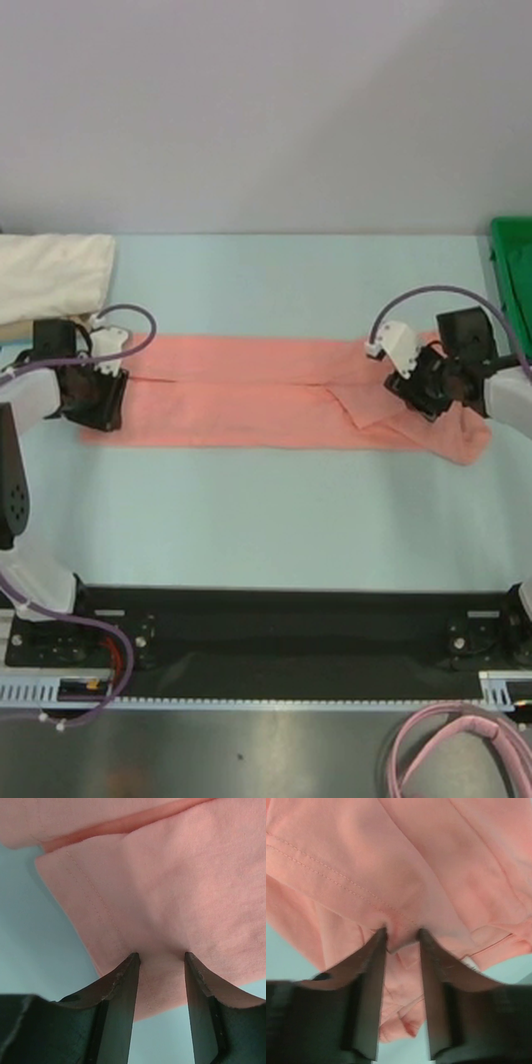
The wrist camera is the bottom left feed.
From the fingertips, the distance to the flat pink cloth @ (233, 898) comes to 6 cm.
